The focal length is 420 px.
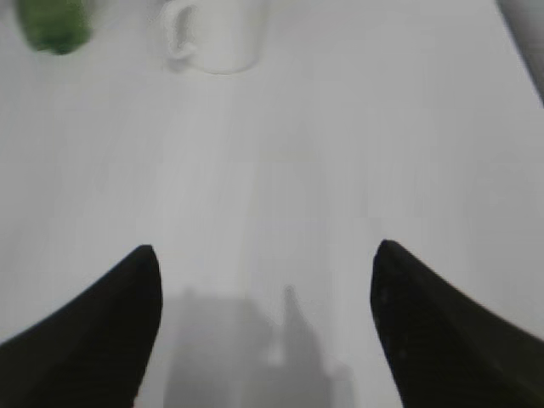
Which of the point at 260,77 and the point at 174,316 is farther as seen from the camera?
the point at 260,77

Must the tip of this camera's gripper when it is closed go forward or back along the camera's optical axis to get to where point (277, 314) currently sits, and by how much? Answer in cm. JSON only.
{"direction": "forward", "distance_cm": 15.1}

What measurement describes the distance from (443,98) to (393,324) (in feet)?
1.151

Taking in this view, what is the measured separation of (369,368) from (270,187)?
0.146 m

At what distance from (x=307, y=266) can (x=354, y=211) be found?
0.203 ft

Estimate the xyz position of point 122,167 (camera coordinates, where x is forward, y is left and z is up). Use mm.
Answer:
(328, 118, 17)

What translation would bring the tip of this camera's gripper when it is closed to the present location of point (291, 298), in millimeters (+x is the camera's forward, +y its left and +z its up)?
(158, -13, -48)

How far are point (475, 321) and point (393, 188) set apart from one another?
0.879 ft

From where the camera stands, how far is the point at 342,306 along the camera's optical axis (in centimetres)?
27.9

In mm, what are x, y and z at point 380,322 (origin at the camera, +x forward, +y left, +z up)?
(115, -29, -37)

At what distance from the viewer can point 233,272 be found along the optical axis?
0.938 feet

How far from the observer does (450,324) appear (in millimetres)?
78

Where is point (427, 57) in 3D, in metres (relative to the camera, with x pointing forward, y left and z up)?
(0.441, -0.161, 0.138)

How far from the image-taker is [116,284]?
0.306 ft

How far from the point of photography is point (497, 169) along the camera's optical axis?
0.360 m

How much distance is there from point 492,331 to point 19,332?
268 millimetres

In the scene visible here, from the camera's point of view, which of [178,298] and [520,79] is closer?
[178,298]

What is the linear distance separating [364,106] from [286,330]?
0.221m

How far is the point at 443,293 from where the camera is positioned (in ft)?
0.294

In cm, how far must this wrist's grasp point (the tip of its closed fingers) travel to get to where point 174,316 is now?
16.7

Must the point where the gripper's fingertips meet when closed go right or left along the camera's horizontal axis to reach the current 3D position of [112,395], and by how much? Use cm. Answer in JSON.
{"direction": "left", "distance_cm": 3.2}

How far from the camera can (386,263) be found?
108 millimetres

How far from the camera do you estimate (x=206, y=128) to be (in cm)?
35.8

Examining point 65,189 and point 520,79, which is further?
point 520,79

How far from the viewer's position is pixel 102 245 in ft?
0.947
